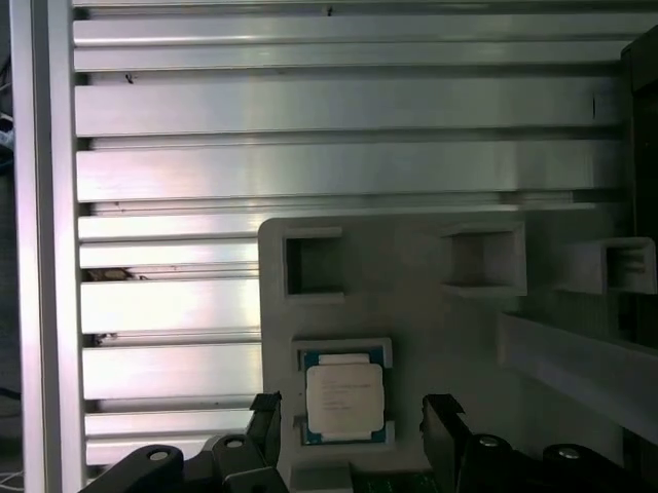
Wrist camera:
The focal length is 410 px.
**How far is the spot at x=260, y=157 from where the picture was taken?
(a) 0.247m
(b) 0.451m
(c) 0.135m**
(a) 0.247m

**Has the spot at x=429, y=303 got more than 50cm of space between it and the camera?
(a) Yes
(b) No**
(b) No

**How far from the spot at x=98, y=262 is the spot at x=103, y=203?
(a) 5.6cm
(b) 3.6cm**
(b) 3.6cm

